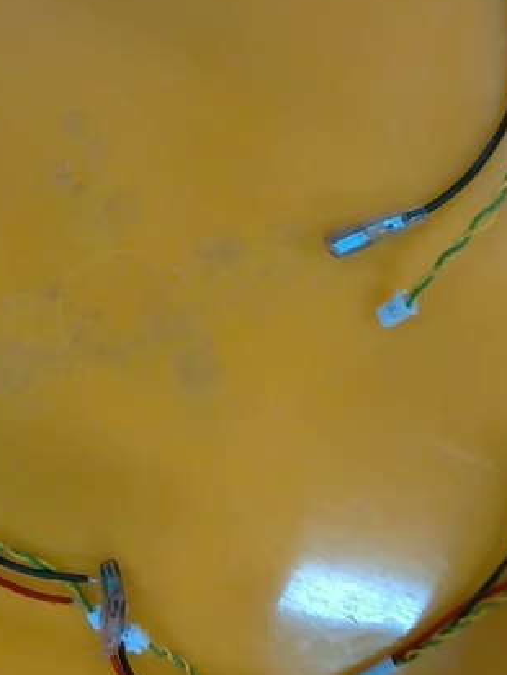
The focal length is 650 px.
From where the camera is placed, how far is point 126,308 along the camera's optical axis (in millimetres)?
147

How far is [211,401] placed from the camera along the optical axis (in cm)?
15.5

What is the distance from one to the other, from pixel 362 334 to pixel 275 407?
0.027m

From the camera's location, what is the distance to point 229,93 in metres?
0.134

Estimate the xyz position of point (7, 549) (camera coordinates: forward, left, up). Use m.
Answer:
(0.166, 0.064, -0.056)

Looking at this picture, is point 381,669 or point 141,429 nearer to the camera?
point 141,429

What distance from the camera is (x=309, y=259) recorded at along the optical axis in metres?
0.146

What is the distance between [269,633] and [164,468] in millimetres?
62

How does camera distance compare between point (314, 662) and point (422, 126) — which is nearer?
point (422, 126)

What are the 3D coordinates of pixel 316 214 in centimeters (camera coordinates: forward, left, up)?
(14.2, -1.4, 2.6)

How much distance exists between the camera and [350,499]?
167mm

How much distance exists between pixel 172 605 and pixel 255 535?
3.2cm

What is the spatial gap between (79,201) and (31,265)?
0.018m

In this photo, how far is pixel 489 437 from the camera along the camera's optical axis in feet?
0.535

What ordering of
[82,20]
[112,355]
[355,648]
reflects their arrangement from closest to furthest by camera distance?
1. [82,20]
2. [112,355]
3. [355,648]

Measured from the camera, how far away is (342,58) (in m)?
0.133

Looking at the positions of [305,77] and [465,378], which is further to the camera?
[465,378]

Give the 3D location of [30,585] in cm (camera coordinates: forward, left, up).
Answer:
(17.1, 6.0, -6.7)

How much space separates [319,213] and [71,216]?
0.053 metres

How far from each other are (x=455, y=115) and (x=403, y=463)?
0.084m

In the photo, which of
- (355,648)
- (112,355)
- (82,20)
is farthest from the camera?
(355,648)

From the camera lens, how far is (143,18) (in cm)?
12.9

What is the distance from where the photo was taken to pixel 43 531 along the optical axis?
165 mm
